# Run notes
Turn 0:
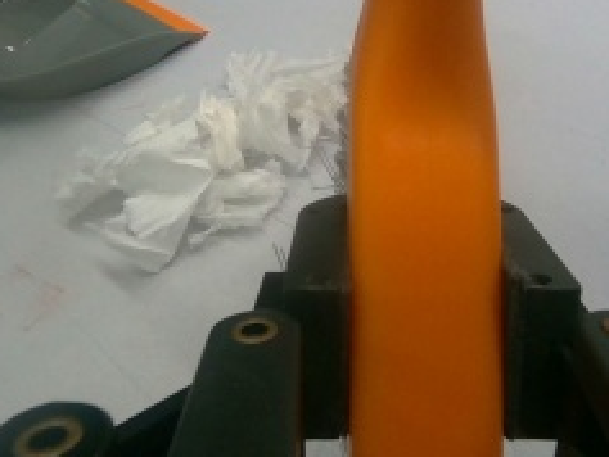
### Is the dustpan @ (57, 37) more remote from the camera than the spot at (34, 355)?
Yes

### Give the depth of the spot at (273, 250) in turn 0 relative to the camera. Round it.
25cm

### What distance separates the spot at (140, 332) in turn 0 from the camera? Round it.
25cm

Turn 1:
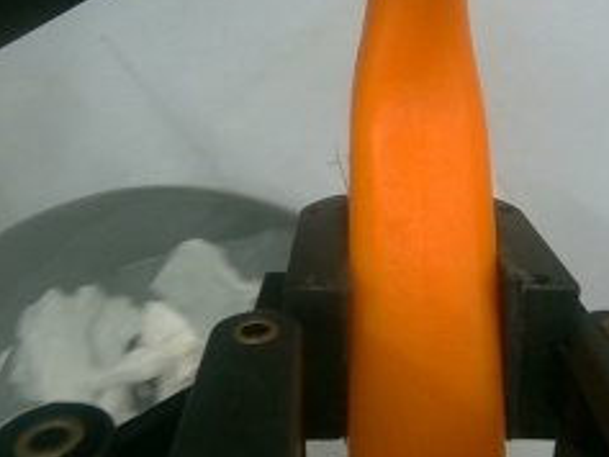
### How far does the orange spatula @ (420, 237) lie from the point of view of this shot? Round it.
8cm

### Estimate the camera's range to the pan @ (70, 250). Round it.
27cm

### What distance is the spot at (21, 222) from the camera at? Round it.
27cm

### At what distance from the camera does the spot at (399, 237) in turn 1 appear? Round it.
9cm

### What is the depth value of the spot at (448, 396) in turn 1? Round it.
8cm

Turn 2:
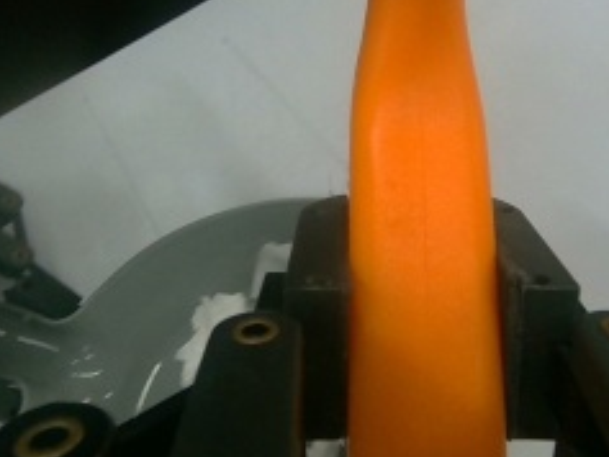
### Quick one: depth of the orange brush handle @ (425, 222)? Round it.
9cm

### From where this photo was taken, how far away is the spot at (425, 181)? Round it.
9cm

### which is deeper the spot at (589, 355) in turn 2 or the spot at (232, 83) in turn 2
The spot at (232, 83) in turn 2

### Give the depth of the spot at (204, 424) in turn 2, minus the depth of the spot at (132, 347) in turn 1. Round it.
-17cm

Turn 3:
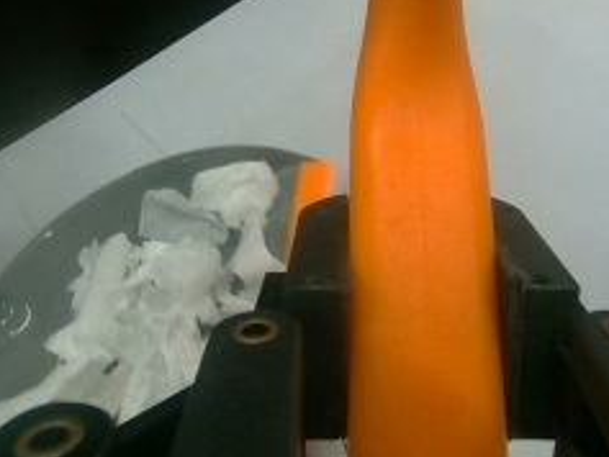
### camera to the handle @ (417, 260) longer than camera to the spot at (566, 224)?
No

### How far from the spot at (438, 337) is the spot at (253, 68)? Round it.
36cm

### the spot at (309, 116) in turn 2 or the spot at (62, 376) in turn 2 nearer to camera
The spot at (62, 376) in turn 2

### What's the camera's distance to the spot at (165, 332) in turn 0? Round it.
24cm

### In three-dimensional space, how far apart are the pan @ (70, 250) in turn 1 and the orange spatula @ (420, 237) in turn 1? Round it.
22cm

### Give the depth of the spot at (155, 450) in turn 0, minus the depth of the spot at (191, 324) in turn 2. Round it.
-18cm

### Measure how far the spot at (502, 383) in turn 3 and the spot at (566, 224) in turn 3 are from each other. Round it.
19cm

